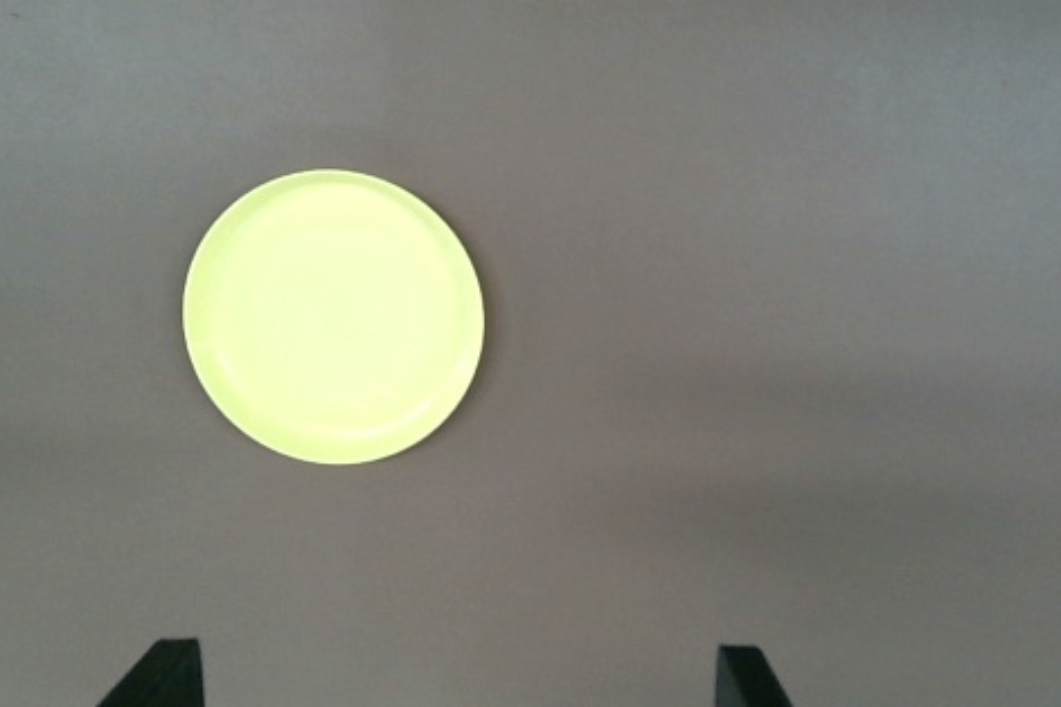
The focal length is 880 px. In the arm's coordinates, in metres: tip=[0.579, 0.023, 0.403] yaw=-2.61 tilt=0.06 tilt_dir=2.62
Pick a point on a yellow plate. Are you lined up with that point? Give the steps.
Yellow plate: at (332, 291)
Going straight down, the gripper lands at: (482, 339)
Gap right in the picture ≈ -0.093 m
Gap up in the picture ≈ 0.031 m
Picture right, in the arm's axes = (cos(yaw), sin(yaw)) = (cos(-2.61), sin(-2.61)) = (-0.862, -0.507)
Picture up, in the arm's axes = (-sin(yaw), cos(yaw)) = (0.507, -0.862)
Move = gap right · picture right + gap up · picture up = -0.093 · (-0.862, -0.507) + 0.031 · (0.507, -0.862) = (0.096, 0.020) m
Target = tip + move = (0.579, 0.023) + (0.096, 0.020) = (0.675, 0.043) m
Length of the move = √(0.096² + 0.020²) = 0.098 m
Lined up (within 0.02 m)? 0.098 ≥ 0.02, so no
